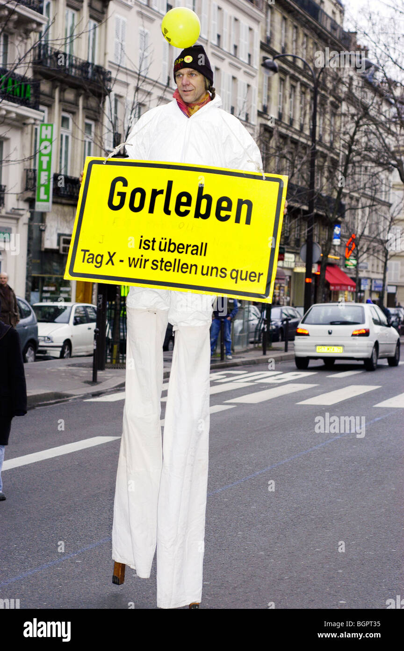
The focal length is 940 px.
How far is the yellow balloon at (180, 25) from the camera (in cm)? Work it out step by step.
Edge pixels: (180, 7), (180, 48)
Physical size ≈ 18.0 cm
Size in pixels = 48 − 7 = 41 px
Depth = focal length × physical size ÷ size in pixels = 940 × 18.0 ÷ 41 = 412.7 cm
